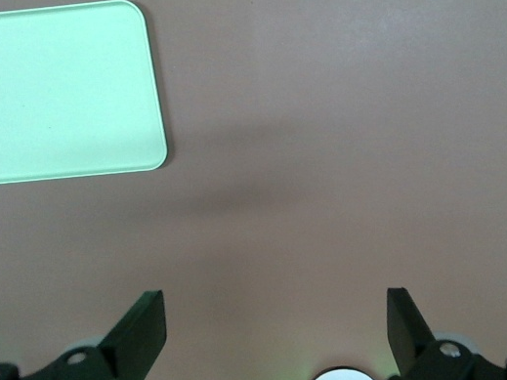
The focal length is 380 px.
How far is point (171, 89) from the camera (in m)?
0.598
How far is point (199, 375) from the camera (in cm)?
71.8
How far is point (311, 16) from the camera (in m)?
0.569
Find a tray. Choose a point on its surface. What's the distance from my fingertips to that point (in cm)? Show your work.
Where the fingertips would meet: at (276, 294), depth ~ 16.4 cm
Tray: at (74, 105), depth ~ 60.3 cm
Ahead = object depth - fingertip depth = 60.3 - 16.4 = 43.9 cm
Right of the fingertips ~ -35.4 cm
Down from the fingertips ~ -14.2 cm
Distance = sqrt(ahead**2 + right**2 + down**2) = sqrt(43.9**2 + (-35.4)**2 + (-14.2)**2) = 58.2 cm
